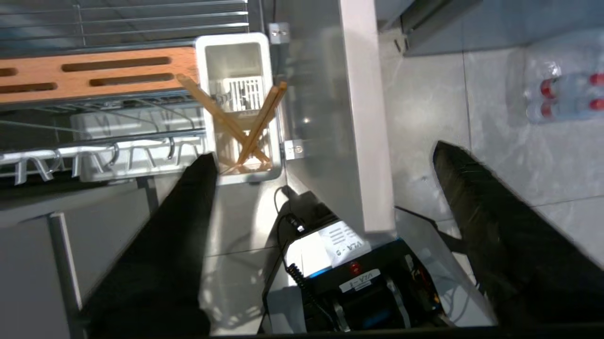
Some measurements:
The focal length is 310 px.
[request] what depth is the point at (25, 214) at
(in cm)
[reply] 42.1
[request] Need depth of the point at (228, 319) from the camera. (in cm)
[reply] 95.4
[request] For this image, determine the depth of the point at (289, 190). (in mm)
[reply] 917
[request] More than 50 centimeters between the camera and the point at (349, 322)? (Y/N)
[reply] Y
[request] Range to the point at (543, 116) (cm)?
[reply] 88.5
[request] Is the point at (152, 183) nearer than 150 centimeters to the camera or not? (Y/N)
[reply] Y
